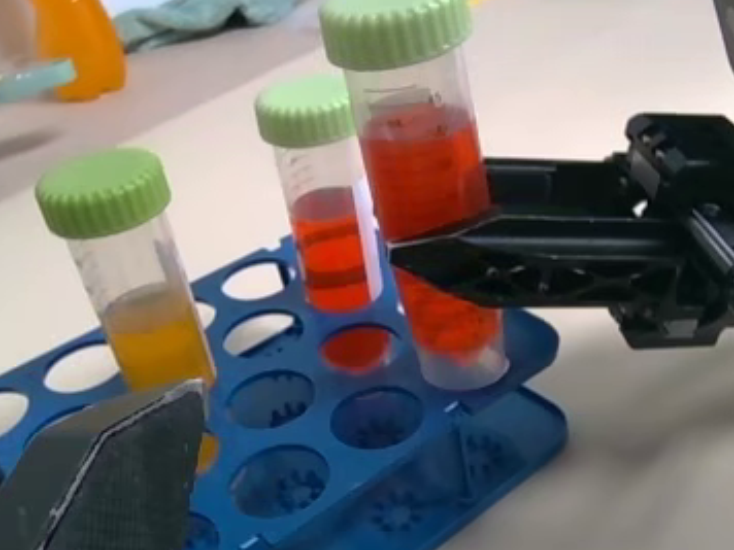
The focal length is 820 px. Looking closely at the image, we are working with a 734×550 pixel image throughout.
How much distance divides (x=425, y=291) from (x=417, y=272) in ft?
0.044

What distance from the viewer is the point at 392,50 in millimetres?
190

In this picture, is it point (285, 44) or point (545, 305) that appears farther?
point (285, 44)

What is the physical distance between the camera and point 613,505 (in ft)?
0.814

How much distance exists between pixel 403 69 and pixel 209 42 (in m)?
0.610

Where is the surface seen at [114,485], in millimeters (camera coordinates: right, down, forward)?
(-23, 19, 74)

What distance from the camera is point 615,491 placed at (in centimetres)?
25.3

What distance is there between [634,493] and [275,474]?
113 millimetres

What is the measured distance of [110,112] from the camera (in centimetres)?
64.6

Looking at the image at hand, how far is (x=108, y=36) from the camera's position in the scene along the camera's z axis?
672 millimetres

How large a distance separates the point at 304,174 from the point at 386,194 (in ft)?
0.172

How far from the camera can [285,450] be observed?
23.0 centimetres

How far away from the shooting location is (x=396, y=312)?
0.914 ft

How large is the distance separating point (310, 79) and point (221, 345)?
0.301ft

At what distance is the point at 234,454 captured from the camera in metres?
0.230

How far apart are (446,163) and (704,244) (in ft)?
0.220

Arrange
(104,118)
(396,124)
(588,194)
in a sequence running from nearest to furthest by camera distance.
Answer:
(396,124) → (588,194) → (104,118)

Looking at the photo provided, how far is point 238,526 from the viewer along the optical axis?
20.6 cm

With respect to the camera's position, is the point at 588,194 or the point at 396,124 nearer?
the point at 396,124

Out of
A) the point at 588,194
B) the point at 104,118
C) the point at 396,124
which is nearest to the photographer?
the point at 396,124

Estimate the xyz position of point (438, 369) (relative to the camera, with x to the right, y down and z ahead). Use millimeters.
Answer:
(21, 28, 239)

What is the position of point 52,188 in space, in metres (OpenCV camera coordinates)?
(-0.080, -0.022, 0.218)
